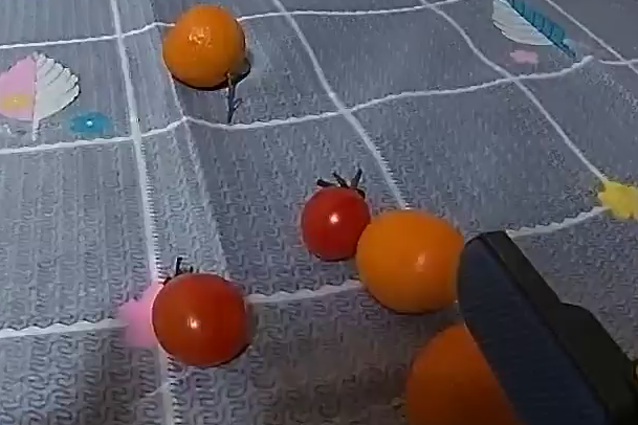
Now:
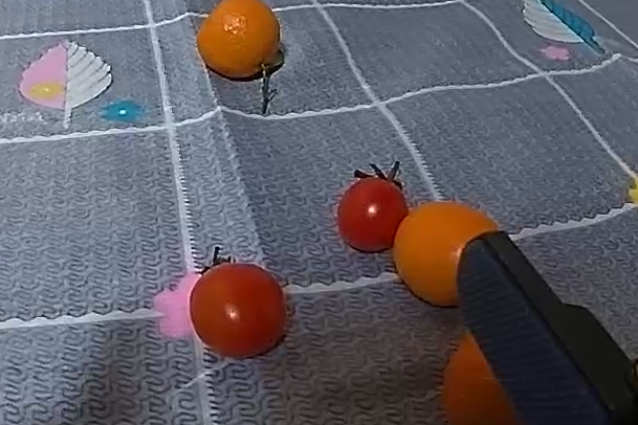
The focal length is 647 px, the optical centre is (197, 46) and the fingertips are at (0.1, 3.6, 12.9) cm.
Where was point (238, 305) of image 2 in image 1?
[199, 315]
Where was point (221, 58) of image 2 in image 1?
[187, 68]
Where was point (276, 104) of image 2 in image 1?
[241, 113]
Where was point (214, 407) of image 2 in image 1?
[178, 416]
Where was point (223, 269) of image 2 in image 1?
[185, 280]
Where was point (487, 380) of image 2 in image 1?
[466, 385]
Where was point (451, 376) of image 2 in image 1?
[414, 384]
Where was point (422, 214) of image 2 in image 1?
[385, 222]
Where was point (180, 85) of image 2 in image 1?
[147, 96]
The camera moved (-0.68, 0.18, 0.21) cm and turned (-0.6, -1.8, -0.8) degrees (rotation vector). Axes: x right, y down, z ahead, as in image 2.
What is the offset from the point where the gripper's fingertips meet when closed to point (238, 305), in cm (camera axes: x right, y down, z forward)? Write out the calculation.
Match in image 1: (199, 315)
Lens distortion: too large to triangulate
Estimated depth ≈ 18.1 cm
Right of the camera ≈ 1.2 cm
Down from the camera ≈ 7.7 cm
From the fingertips = (right, down, depth) - fingertips = (1.2, 7.7, 18.1) - (0.1, 3.6, 12.9) = (1.1, 4.1, 5.2) cm
Between the fingers? no
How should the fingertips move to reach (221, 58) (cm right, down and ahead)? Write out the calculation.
Match in image 1: (187, 68)
Lens distortion: small
Corrected for the turn = (187, 68) rotated by (0.6, 1.8, 0.8) degrees = (207, 61)
Shift in x = 207 - 221 = -14 px
Pixels from centre = 207 - 197 = 10 px
Depth = (focal length · move right - pixels from centre · move ahead) / shift = (647 · (-0.68) - 10 · 0.21) / (-14) = (-439.96 - 2.1) / (-14) = -442.06 / (-14) = 31.6 cm
Right of the camera = (x - centre x) · depth / focal length = (221 - 197) · 31.6 / 647 = 1.2 cm
Down from the camera = (y - centre y) · depth / focal length = (58 - 46) · 31.6 / 647 = 0.6 cm
From the fingertips = (right, down, depth) - fingertips = (1.2, 0.6, 31.6) - (0.1, 3.6, 12.9) = (1.1, -3.0, 18.7) cm
Between the fingers? no
